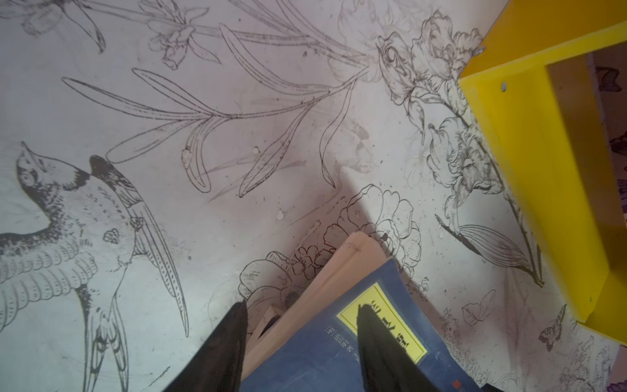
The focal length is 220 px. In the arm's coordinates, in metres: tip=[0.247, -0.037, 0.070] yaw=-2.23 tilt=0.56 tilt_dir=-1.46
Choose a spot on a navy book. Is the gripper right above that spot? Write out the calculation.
Navy book: pixel (314, 362)
Going straight down, the gripper lands at: (260, 263)
Gap right in the image ≈ 0.022 m
Gap up in the image ≈ -0.048 m
Image right, in the arm's axes = (cos(yaw), sin(yaw)) = (cos(-2.23), sin(-2.23)) = (-0.612, -0.790)
Image up, in the arm's axes = (-sin(yaw), cos(yaw)) = (0.790, -0.612)
Move = gap right * image right + gap up * image up = 0.022 * (-0.612, -0.790) + (-0.048) * (0.790, -0.612) = (-0.051, 0.012) m
Goal = tip + move = (0.247, -0.037) + (-0.051, 0.012) = (0.196, -0.025) m
Length of the move = sqrt((-0.051)^2 + 0.012^2) = 0.052 m
Lined up (within 0.02 m)? 0.052 >= 0.02, so no
